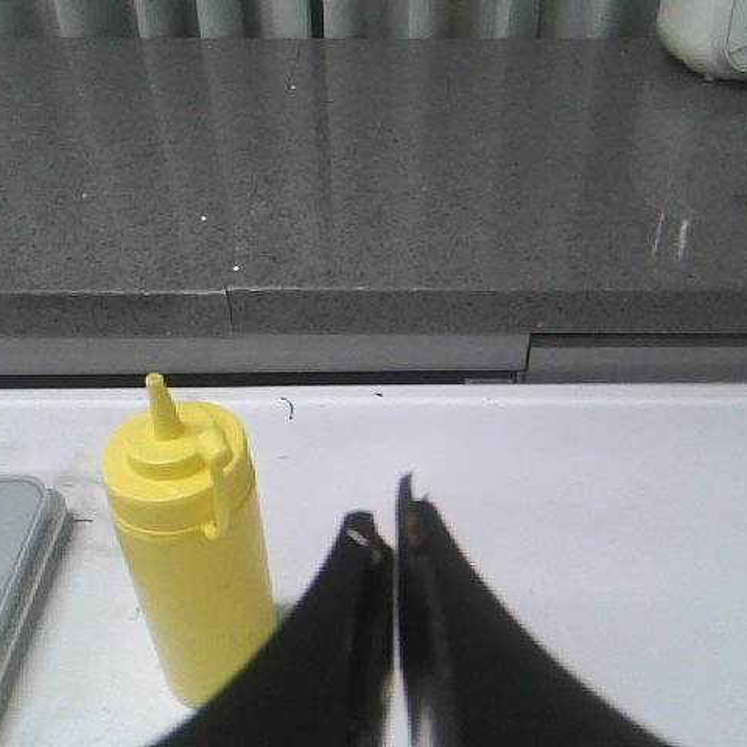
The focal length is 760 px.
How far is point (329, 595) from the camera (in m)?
0.086
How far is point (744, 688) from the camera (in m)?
0.405
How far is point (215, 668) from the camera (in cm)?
36.9
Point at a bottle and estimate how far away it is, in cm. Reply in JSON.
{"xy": [176, 462], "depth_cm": 30.1}
